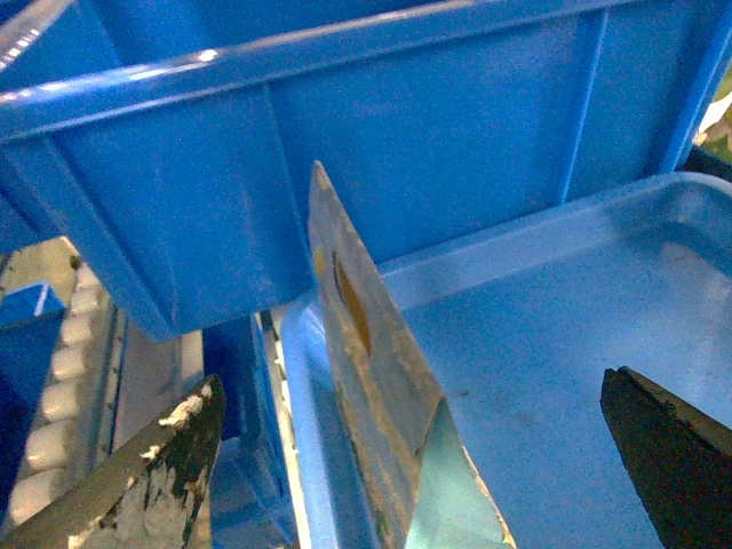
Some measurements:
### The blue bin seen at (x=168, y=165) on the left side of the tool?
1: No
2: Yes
2

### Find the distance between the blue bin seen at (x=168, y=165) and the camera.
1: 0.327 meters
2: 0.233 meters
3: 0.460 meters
2

